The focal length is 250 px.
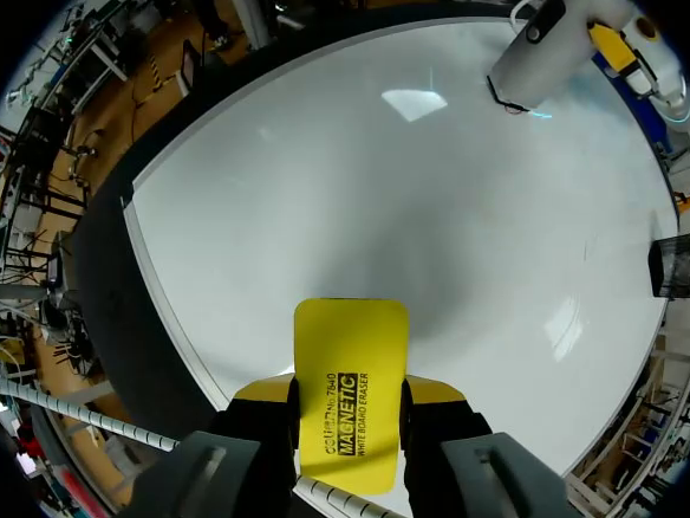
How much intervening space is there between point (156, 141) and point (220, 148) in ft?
0.326

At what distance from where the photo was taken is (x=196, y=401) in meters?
0.154

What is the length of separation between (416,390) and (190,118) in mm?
282

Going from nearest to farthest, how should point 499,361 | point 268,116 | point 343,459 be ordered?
point 343,459
point 499,361
point 268,116

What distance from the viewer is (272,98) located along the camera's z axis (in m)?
0.180

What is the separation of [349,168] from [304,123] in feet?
0.184

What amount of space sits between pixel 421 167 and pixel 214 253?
0.164 metres

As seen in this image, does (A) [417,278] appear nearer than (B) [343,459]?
No

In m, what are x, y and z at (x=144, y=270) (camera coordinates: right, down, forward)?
(-0.177, 0.007, 0.167)

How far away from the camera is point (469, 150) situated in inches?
6.62

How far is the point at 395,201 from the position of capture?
16.5 cm

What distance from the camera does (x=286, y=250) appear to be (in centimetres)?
16.4

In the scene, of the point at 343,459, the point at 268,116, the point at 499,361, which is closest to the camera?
the point at 343,459

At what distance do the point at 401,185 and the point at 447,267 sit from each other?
0.065 metres

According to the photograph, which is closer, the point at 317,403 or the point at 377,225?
the point at 317,403

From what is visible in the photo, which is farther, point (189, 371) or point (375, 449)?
point (189, 371)

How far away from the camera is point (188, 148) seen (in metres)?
0.178

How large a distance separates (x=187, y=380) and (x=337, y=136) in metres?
0.228

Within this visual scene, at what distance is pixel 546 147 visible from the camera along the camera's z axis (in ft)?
0.549

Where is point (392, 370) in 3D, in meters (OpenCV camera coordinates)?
(0.019, 0.044, 0.090)

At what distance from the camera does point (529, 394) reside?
5.67 inches

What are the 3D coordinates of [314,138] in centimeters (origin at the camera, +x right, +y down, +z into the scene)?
(-2.3, -9.1, 17.3)

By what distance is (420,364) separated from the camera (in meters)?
0.152
